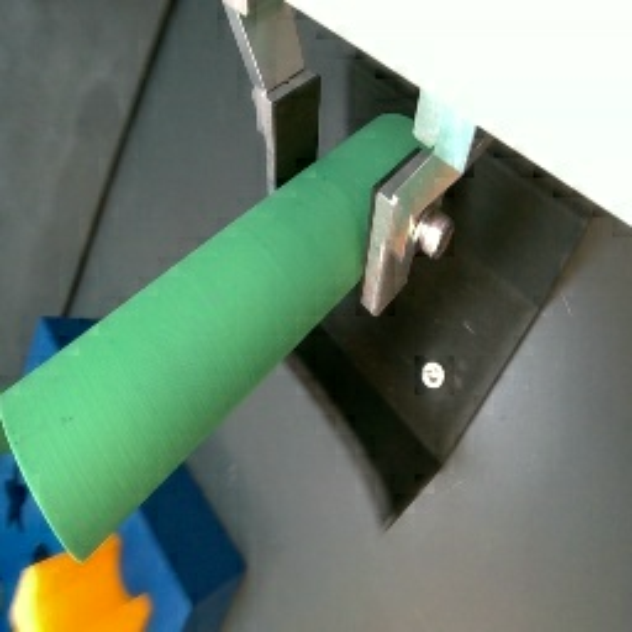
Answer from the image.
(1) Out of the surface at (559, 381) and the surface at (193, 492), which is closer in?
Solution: surface at (559, 381)
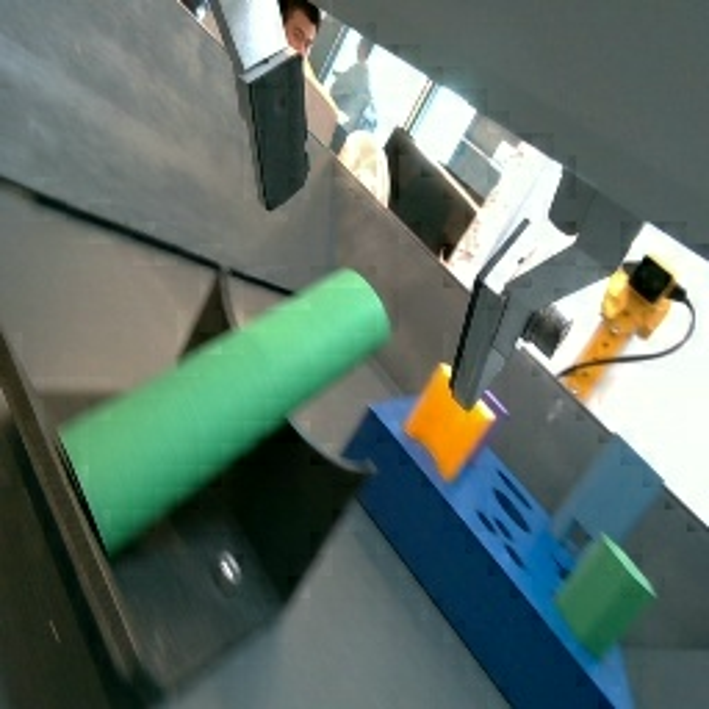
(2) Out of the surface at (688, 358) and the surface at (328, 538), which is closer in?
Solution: surface at (328, 538)
